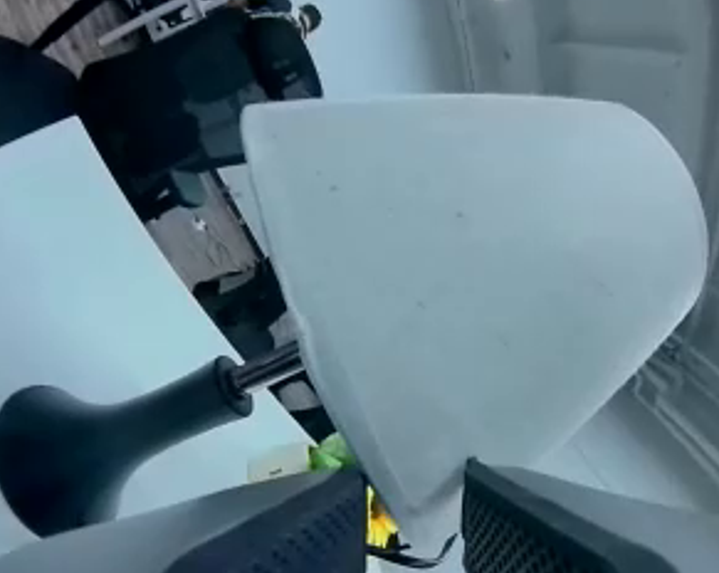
I want to know how far the spot at pixel column 290, row 391 is from the camera. (in centimeters)
approx. 151 cm
Which of the spot at pixel column 673, row 87 and the spot at pixel column 497, row 67 is at the greater distance from the camera?
the spot at pixel column 497, row 67
The spot at pixel column 233, row 398 from the spot at pixel column 275, row 408, distance in centimeters?
approx. 49 cm
I want to know how far the spot at pixel column 275, row 408 is from the camera. (in centimeters)
approx. 64 cm
